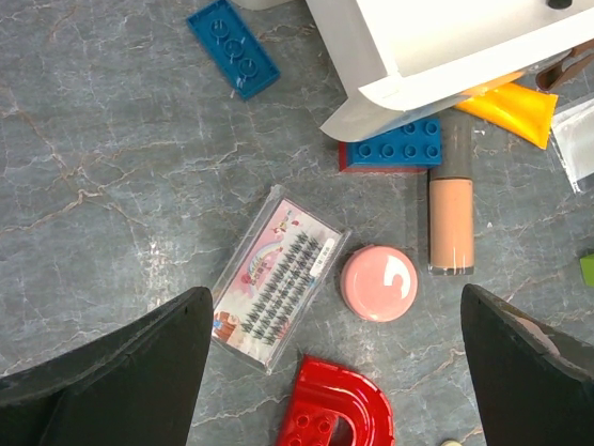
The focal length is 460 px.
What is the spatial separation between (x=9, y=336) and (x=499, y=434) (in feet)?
0.999

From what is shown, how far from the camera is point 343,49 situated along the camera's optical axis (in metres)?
0.233

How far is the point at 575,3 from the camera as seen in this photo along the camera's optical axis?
280 mm

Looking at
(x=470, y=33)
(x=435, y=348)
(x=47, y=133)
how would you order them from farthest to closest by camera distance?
1. (x=435, y=348)
2. (x=47, y=133)
3. (x=470, y=33)

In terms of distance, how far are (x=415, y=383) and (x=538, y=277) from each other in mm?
136

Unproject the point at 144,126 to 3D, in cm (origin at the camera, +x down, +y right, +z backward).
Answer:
(-6.5, -10.2, -32.4)

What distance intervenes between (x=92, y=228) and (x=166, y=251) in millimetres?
49

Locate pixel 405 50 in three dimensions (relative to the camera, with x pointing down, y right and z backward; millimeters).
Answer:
(-99, 63, -264)

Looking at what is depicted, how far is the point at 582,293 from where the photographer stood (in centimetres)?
36.7

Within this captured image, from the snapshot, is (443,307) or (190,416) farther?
(443,307)

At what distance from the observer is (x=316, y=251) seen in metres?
0.334

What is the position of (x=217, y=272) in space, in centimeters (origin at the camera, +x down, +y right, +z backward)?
(3.4, -5.4, -32.6)

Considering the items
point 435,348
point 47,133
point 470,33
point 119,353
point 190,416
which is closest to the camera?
point 119,353

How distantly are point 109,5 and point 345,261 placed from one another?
23.7cm

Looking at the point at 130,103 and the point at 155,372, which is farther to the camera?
the point at 130,103

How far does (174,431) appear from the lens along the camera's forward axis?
4.51 inches

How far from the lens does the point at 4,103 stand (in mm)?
313

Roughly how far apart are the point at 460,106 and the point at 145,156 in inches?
9.13

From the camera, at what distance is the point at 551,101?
35.9 centimetres

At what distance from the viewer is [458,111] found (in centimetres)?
35.4

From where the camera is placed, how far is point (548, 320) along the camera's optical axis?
1.185 ft

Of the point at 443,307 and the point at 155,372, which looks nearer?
the point at 155,372

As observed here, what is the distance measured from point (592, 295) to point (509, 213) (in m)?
0.106
